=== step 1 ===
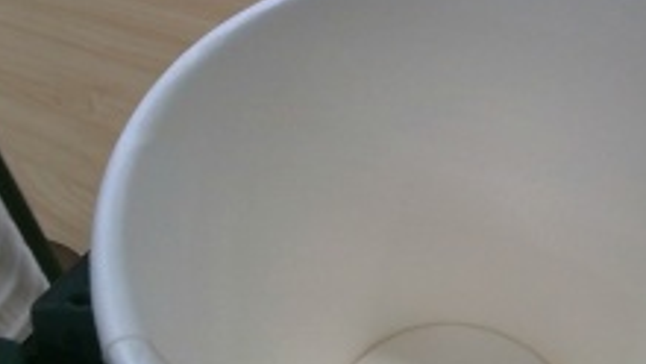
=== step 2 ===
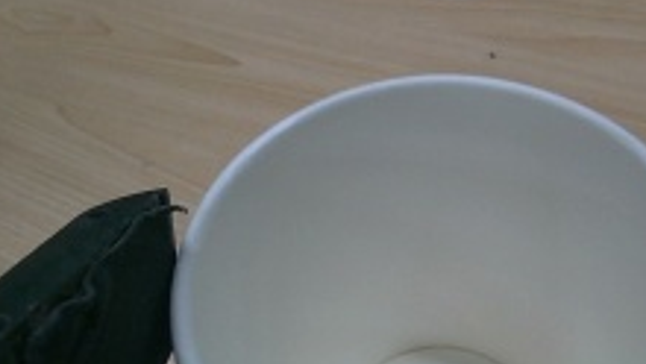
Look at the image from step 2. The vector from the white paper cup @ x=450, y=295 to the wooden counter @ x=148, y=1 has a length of 243 millimeters.
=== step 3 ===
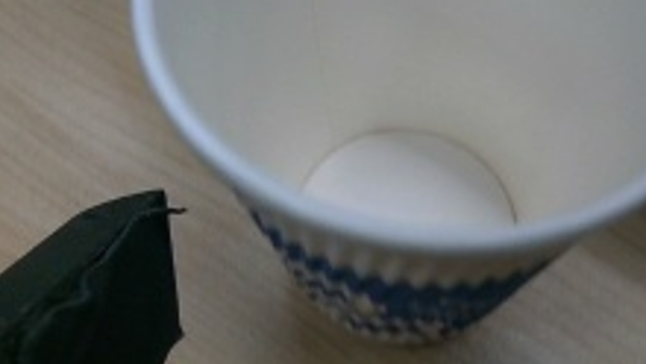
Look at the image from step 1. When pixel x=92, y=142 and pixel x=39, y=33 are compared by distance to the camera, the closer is pixel x=92, y=142.
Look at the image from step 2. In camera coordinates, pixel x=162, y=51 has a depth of 293 millimeters.
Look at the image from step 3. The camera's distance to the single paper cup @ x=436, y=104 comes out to 157 millimeters.
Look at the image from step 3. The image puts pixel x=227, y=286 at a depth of 160 millimeters.
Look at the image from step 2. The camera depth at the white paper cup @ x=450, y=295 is 143 millimeters.
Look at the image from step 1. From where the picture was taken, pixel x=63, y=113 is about 392 millimeters away.
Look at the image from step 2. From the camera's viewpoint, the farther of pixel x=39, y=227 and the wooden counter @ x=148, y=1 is the wooden counter @ x=148, y=1.
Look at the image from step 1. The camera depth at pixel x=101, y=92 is 405 millimeters.
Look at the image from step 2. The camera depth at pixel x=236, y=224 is 98 millimeters.
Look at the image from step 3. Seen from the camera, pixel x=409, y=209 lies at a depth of 160 millimeters.
